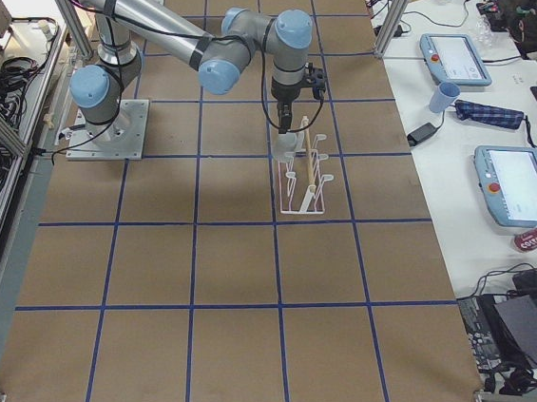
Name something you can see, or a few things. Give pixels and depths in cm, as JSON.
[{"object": "black power adapter", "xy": [418, 135], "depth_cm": 127.9}, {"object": "blue cup on desk", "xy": [446, 92], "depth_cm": 130.1}, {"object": "blue plaid umbrella", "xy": [464, 109], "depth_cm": 133.2}]
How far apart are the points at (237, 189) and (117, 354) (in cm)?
55.9
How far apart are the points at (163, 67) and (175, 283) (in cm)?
83.7
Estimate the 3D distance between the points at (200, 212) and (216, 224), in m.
0.065
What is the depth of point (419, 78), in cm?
145.2
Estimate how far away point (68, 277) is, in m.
0.984
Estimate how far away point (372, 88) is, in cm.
132.0
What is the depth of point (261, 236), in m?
1.039
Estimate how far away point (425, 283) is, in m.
0.967
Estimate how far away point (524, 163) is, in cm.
121.4
